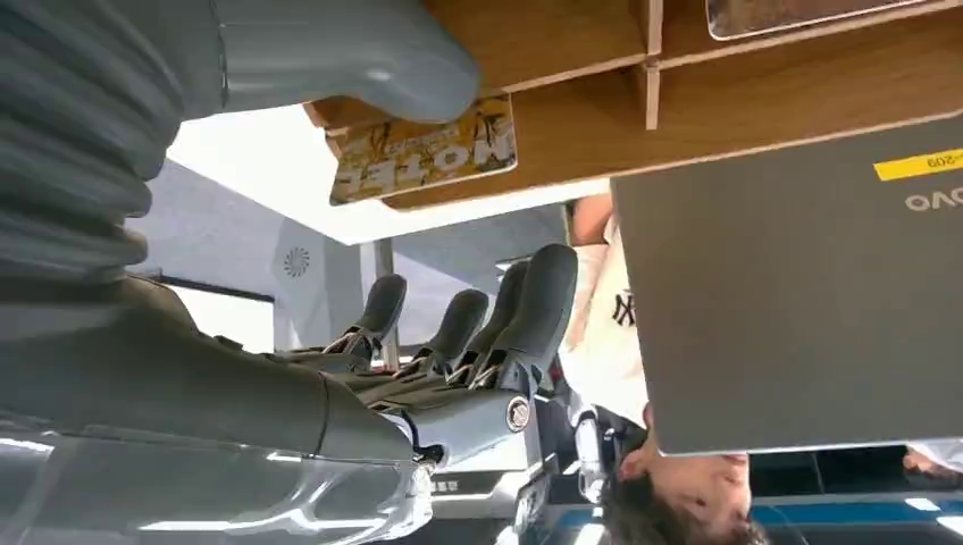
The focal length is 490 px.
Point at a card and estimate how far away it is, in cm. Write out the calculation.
Pixel: (424, 149)
Endpoints: (337, 168), (515, 130)
Size in the image = sqrt((515 - 337)**2 + (168 - 130)**2) = 182 px
True size ~ 5.4 cm
Distance = focal length * true size / size in the image = 490 * 5.4 / 182 = 14.5 cm
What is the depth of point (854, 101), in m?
0.149
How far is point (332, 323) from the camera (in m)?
1.433
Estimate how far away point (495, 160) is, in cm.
13.1
